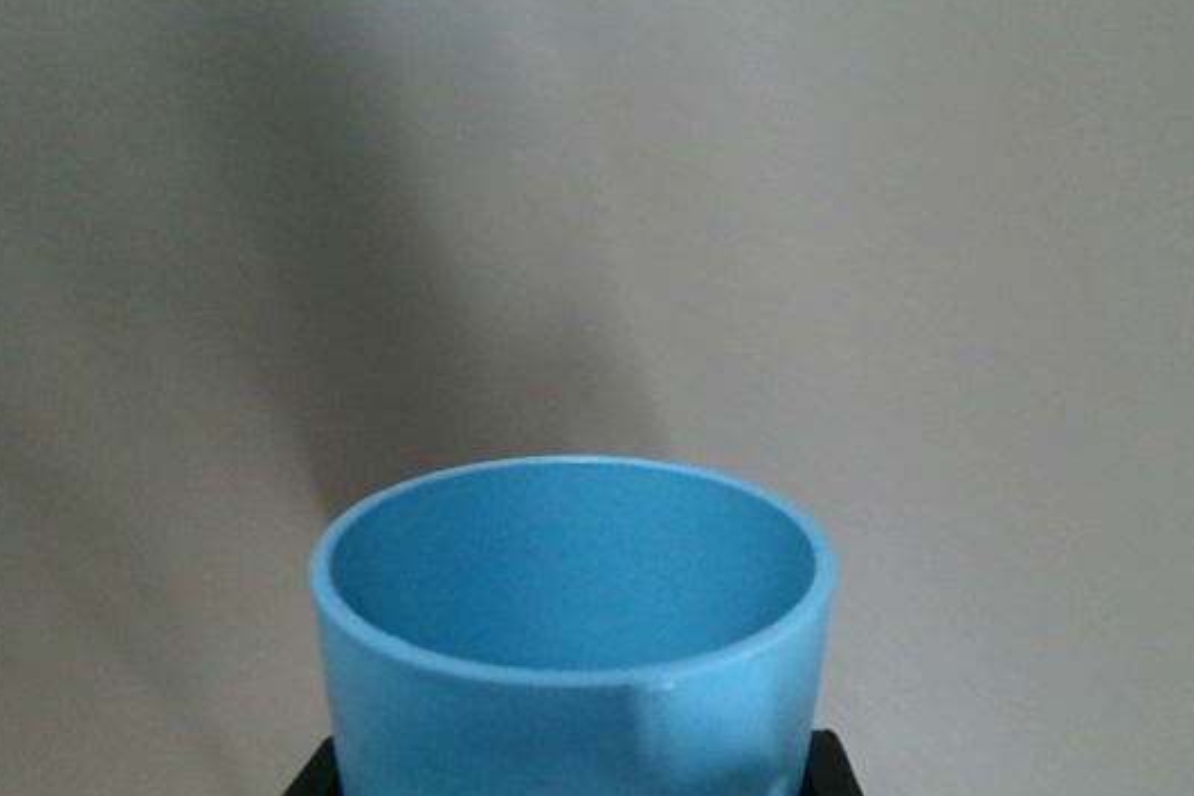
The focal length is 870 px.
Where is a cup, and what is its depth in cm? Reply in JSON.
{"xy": [572, 646], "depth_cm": 17.6}
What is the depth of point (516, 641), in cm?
17.3
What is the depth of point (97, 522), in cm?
24.3
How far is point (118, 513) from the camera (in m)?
0.243
